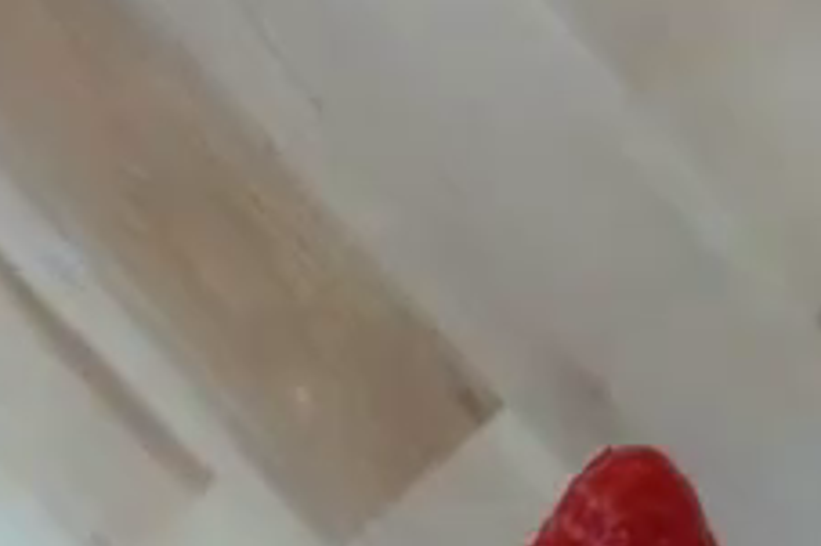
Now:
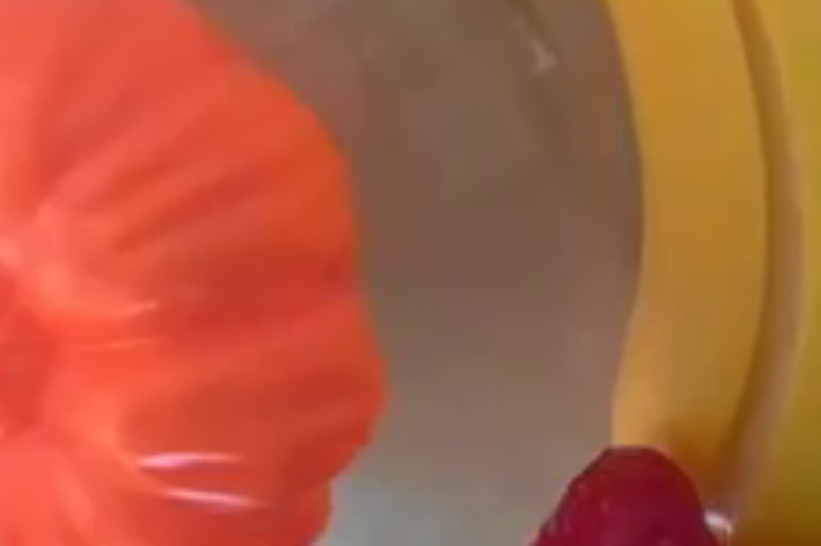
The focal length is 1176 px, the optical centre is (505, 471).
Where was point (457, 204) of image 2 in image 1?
out of view
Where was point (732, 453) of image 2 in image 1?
out of view
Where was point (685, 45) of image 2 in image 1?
out of view
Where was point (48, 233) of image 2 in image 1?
out of view
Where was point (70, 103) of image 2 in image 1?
out of view
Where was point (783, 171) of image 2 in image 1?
out of view
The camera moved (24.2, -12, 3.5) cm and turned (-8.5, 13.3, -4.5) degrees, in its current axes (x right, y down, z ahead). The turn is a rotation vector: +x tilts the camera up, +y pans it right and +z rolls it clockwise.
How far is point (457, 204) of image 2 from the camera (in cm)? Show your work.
In image 1: out of view, so can't triangulate
Depth by eye: about 10.8 cm
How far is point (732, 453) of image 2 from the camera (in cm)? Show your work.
In image 1: out of view, so can't triangulate
Depth by eye: about 9.2 cm
